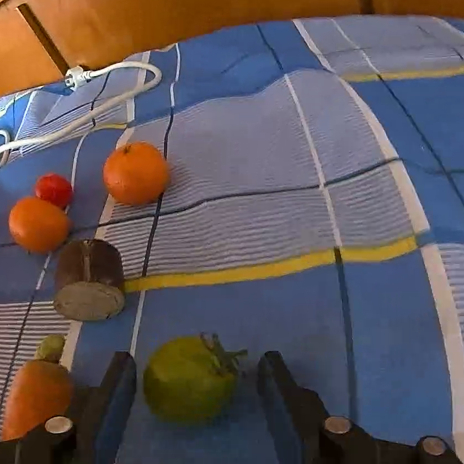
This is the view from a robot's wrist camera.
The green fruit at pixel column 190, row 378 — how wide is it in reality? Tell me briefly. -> 1.1 in wide.
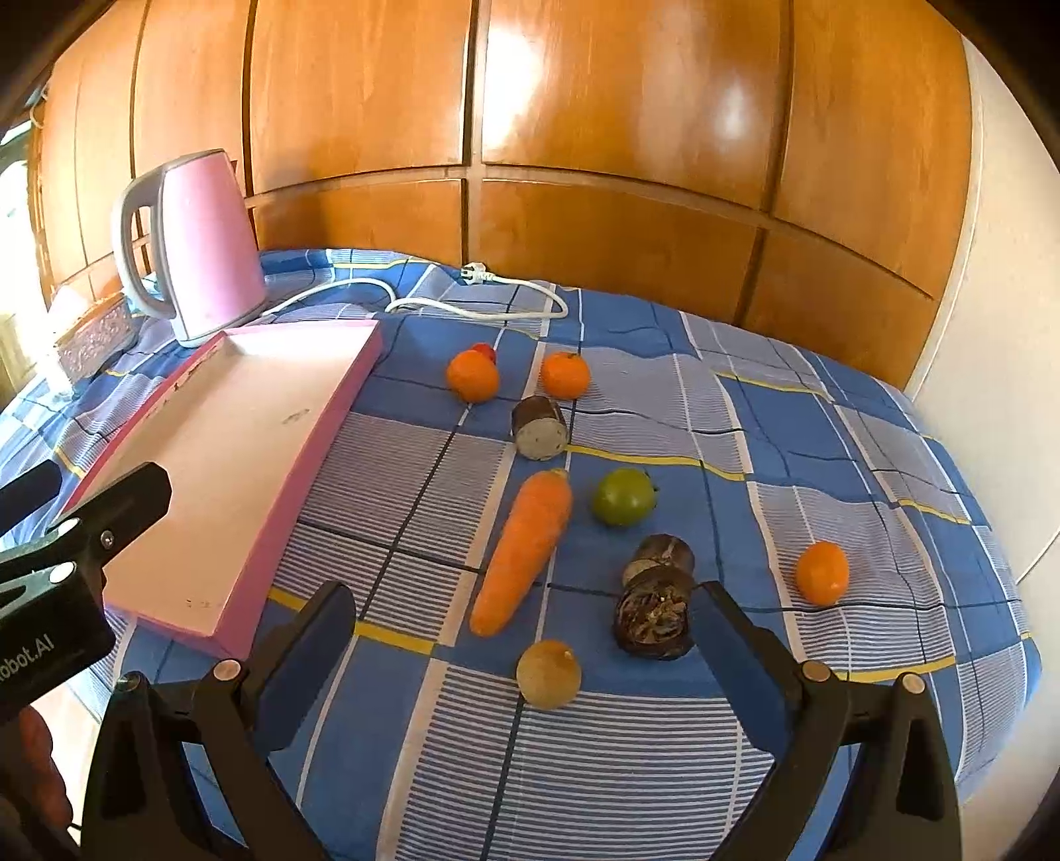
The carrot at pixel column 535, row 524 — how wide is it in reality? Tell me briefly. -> 0.9 in wide.
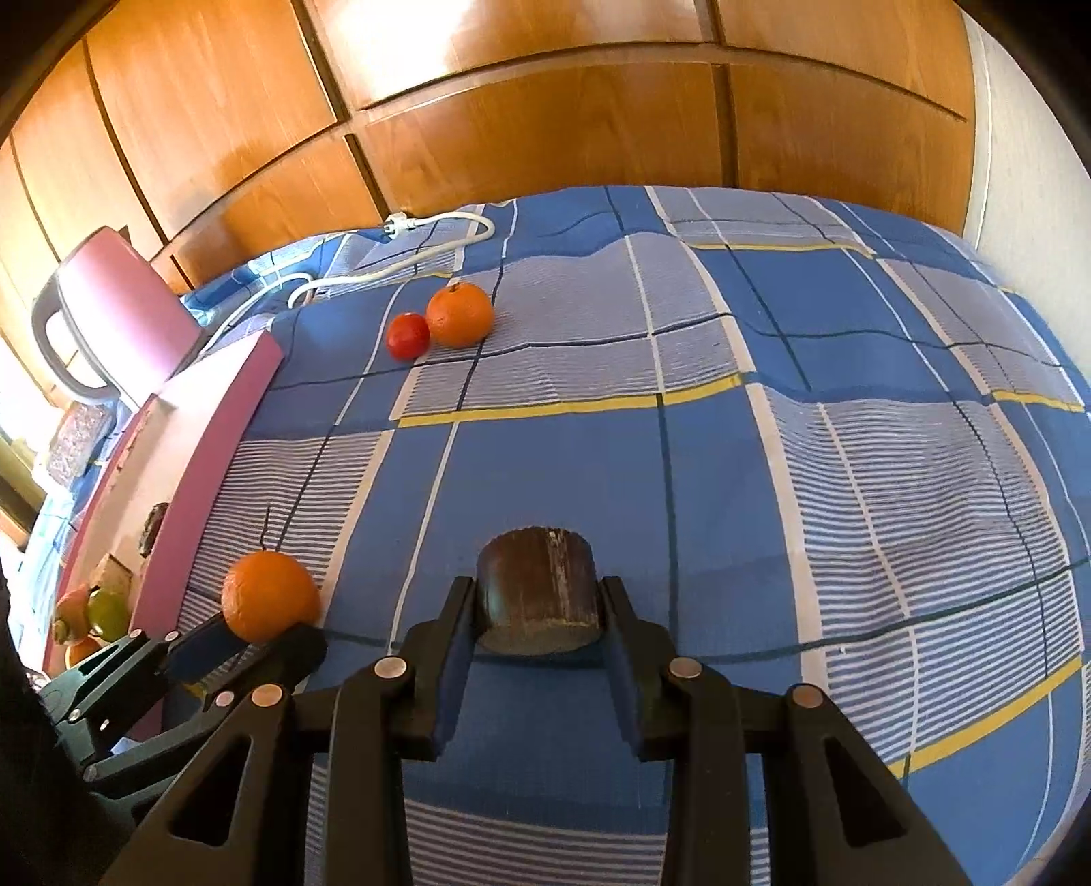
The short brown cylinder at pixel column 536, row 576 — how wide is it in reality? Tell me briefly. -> 1.2 in wide.
